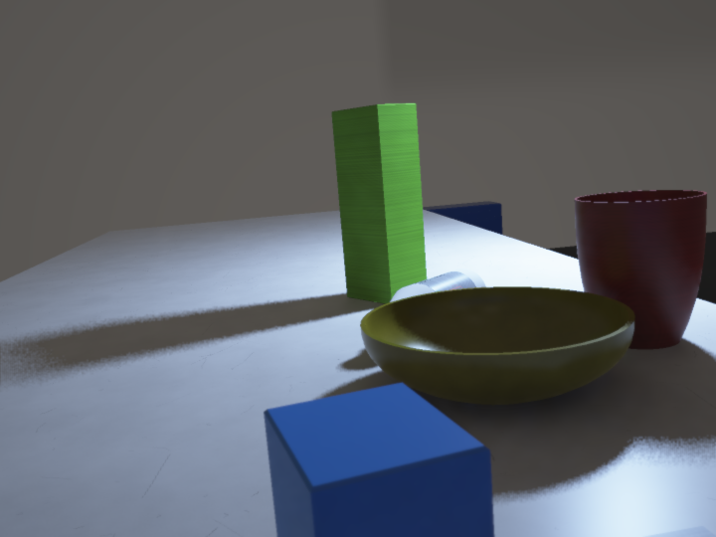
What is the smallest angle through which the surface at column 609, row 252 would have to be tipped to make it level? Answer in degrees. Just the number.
86
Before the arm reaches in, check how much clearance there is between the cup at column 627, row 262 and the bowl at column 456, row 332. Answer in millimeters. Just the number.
14
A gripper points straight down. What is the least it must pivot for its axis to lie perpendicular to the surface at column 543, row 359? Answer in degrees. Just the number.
87
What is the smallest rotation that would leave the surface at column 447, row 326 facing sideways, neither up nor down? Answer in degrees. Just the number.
44
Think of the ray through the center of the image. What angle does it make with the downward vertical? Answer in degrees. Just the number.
80
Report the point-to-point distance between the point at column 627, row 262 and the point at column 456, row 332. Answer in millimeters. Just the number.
133
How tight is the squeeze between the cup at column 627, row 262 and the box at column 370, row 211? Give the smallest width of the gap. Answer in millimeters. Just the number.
207
